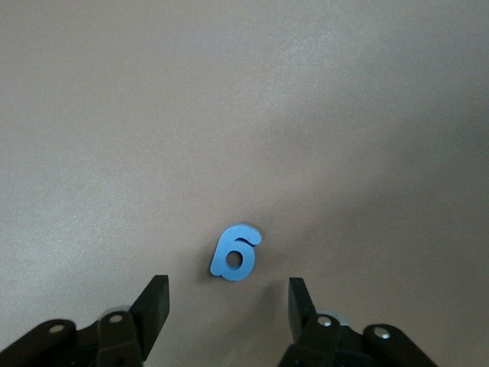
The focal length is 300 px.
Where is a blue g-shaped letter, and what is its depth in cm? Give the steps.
Location: (240, 237)
Opposite edges: (227, 279), (245, 224)
Span in the image = √((245 - 227)² + (279 - 224)²) = 58 px
Real span ≈ 3.4 cm
Distance from the camera = focal length · real span / span in the image = 300 · 3.4 / 58 = 17.6 cm
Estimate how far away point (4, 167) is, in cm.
17.3
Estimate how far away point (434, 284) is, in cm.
17.9
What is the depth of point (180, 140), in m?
0.173
